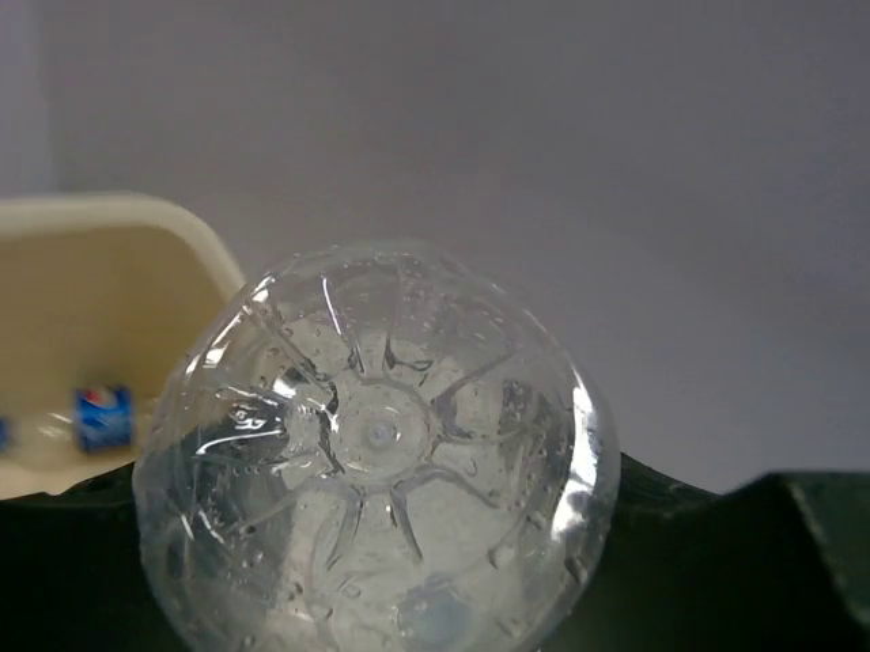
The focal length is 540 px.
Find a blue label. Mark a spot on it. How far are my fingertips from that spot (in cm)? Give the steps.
Where the fingertips would meet: pixel (405, 391), depth: about 14.9 cm
Blue label: pixel (103, 408), depth: about 46.6 cm
Ahead = object depth - fingertip depth = 46.6 - 14.9 = 31.7 cm
Right of the fingertips: about -27.7 cm
Down from the fingertips: about 5.1 cm
Distance = sqrt(ahead^2 + right^2 + down^2) = sqrt(31.7^2 + (-27.7)^2 + 5.1^2) = 42.4 cm
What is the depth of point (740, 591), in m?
0.040
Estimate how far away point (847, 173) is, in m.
0.378
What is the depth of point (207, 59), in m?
0.420
